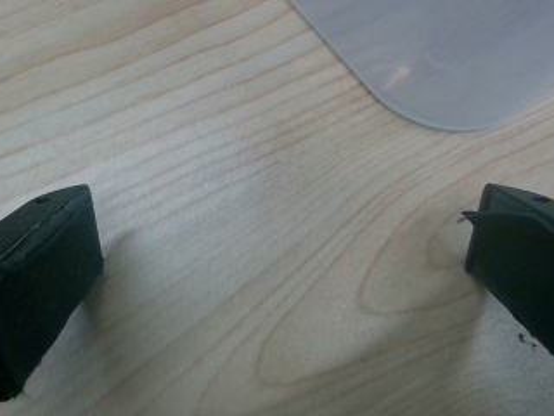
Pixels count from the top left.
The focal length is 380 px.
**Checking: how far is the box near 461,59 from my camera right now, in inches?**
5 inches.

**Which is nearest the camera out of the spot at pixel 449,396 and the spot at pixel 18,65?**
The spot at pixel 449,396.

**What's the depth to the spot at pixel 219,325, in inches?**
4 inches.

**The spot at pixel 291,273 is how far from the camera, in inches?**
4 inches.

